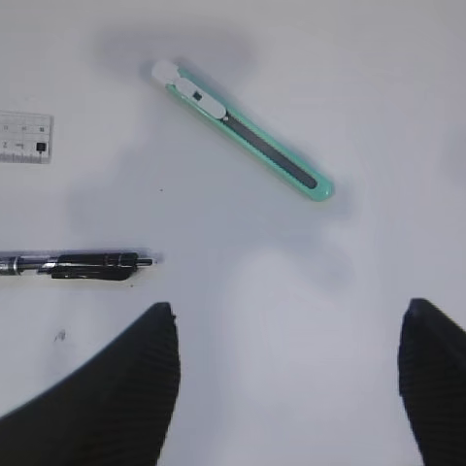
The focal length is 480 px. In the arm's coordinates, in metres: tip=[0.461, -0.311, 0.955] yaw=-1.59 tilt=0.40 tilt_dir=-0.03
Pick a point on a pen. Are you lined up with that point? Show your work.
Pen: at (98, 266)
Spot straight below the gripper: (280, 249)
Error right in the picture ≈ -0.104 m
Error up in the picture ≈ -0.007 m
Picture right, in the arm's axes = (cos(yaw), sin(yaw)) = (cos(-1.59), sin(-1.59)) = (-0.019, -1.000)
Picture up, in the arm's axes = (-sin(yaw), cos(yaw)) = (1.000, -0.019)
Move = error right × picture right + error up × picture up = -0.104 × (-0.019, -1.000) + (-0.007) × (1.000, -0.019) = (-0.005, 0.104) m
Goal = tip + move = (0.461, -0.311) + (-0.005, 0.104) = (0.456, -0.207) m
Distance to move = √((-0.005)² + 0.104²) = 0.104 m
Lined up (within 0.02 m)? 0.104 ≥ 0.02, so no
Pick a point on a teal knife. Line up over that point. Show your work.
Teal knife: at (178, 82)
Spot straight below the gripper: (280, 249)
Error right in the picture ≈ -0.059 m
Error up in the picture ≈ 0.100 m
Picture right, in the arm's axes = (cos(yaw), sin(yaw)) = (cos(-1.59), sin(-1.59)) = (-0.019, -1.000)
Picture up, in the arm's axes = (-sin(yaw), cos(yaw)) = (1.000, -0.019)
Move = error right × picture right + error up × picture up = -0.059 × (-0.019, -1.000) + 0.100 × (1.000, -0.019) = (0.101, 0.057) m
Goal = tip + move = (0.461, -0.311) + (0.101, 0.057) = (0.562, -0.254) m
Distance to move = √(0.101² + 0.057²) = 0.116 m
Lined up before the move (within 0.02 m)? 0.116 ≥ 0.02, so no
